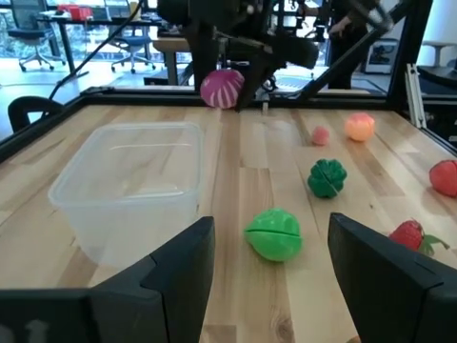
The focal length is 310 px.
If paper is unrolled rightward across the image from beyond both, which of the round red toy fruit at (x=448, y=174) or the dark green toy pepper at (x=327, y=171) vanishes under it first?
The dark green toy pepper.

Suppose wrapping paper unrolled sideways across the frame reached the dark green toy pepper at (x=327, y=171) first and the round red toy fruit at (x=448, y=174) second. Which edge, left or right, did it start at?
Left.

